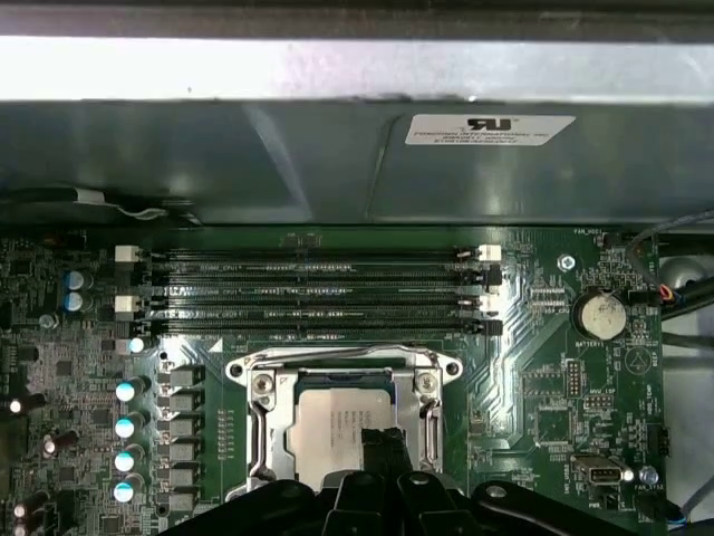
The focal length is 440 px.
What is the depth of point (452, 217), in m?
0.182
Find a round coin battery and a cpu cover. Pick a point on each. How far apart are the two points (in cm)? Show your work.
Round coin battery: pixel (602, 315), depth ~ 19.1 cm
Cpu cover: pixel (260, 420), depth ~ 18.6 cm
Gap in the image plane ~ 15.4 cm
Depth gap = 19.1 - 18.6 = 0.5 cm
Distance = sqrt(gap in the image plane**2 + depth gap**2) = sqrt(15.4**2 + 0.5**2) = 15.4 cm
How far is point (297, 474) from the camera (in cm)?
18.4
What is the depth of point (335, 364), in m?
0.190
